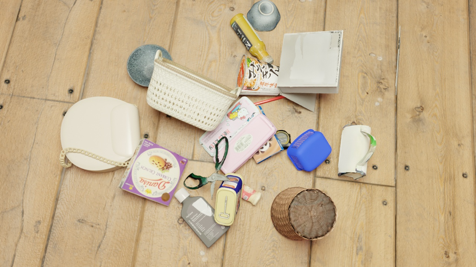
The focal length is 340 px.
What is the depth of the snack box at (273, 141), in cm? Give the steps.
Opposite edges: (257, 105), (281, 151)
True size: about 15.3 cm
Size in pixels = sqrt((281 - 257)^2 + (151 - 105)^2) = 52 px
Depth = focal length * true size / size in pixels = 340 * 15.3 / 52 = 100.0 cm
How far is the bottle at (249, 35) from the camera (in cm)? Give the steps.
Opposite edges: (235, 14), (270, 63)
True size: about 19.0 cm
Size in pixels = sqrt((270 - 235)^2 + (63 - 14)^2) = 60 px
Depth = focal length * true size / size in pixels = 340 * 19.0 / 60 = 107.7 cm
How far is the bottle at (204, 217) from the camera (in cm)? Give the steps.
Opposite edges: (177, 190), (219, 238)
True size: about 17.8 cm
Size in pixels = sqrt((219 - 177)^2 + (238 - 190)^2) = 64 px
Depth = focal length * true size / size in pixels = 340 * 17.8 / 64 = 94.6 cm
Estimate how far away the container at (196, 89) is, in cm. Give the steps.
Opposite edges: (154, 58), (237, 98)
True size: about 25.6 cm
Size in pixels = sqrt((237 - 154)^2 + (98 - 58)^2) = 92 px
Depth = focal length * true size / size in pixels = 340 * 25.6 / 92 = 94.6 cm
